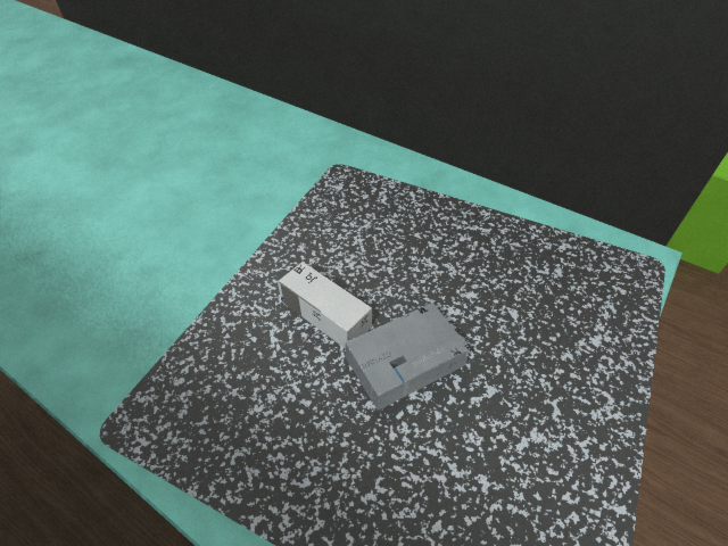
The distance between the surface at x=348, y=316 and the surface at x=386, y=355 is 2 inches.
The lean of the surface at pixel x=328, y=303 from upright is 90°.
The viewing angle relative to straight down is 41°.
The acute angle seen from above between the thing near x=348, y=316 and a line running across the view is 40°.
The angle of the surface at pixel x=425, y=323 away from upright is 90°.
